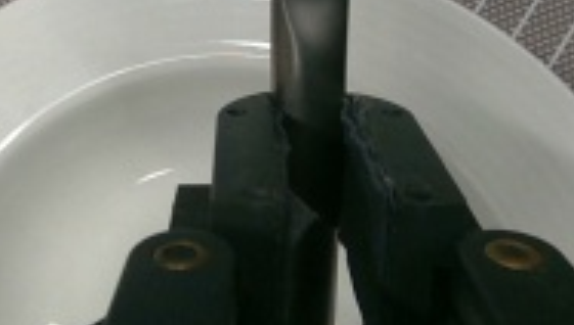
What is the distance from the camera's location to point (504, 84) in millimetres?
156

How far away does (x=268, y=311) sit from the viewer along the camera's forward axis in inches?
2.86

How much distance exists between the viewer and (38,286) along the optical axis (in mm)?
177

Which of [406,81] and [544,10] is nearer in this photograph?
[406,81]

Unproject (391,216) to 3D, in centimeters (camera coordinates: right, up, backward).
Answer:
(1.1, -0.6, -7.2)

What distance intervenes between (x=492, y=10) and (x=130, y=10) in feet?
0.334

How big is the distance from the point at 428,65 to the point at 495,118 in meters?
0.020

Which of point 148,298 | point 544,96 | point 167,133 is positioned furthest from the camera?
point 167,133

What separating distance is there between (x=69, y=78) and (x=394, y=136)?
0.106 metres

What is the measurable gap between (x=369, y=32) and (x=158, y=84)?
54 millimetres

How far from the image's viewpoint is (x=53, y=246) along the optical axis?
177 millimetres

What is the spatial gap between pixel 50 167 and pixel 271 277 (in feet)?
0.376

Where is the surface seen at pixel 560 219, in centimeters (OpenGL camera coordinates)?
(6.1, -1.2, -15.4)

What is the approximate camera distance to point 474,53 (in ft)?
0.514

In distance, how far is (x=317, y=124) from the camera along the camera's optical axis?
0.088 meters

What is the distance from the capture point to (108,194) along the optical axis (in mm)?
179

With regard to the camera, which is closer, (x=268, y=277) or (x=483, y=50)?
(x=268, y=277)

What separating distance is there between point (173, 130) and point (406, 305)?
11.2 cm

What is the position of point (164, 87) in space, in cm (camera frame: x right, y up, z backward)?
(-3.1, 1.9, -16.7)

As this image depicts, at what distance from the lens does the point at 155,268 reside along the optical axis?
6.5cm

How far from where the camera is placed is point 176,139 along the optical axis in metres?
0.176

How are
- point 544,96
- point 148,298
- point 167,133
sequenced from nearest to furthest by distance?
1. point 148,298
2. point 544,96
3. point 167,133

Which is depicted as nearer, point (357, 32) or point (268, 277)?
point (268, 277)
